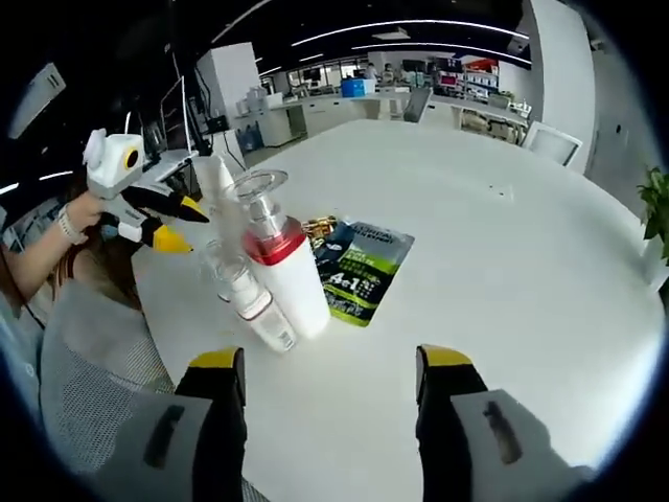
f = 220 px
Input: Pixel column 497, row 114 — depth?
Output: 1317 millimetres.
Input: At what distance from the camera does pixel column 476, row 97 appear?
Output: 2879 millimetres.
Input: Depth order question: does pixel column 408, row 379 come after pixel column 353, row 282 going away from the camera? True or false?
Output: False.
